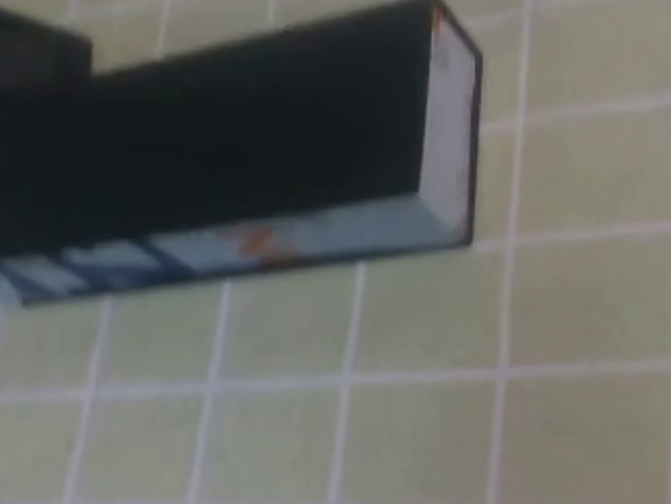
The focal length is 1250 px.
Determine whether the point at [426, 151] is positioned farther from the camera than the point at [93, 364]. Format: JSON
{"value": false}
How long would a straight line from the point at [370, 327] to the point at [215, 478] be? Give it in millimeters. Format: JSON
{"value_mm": 66}
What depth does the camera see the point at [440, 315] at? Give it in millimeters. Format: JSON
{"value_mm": 375}
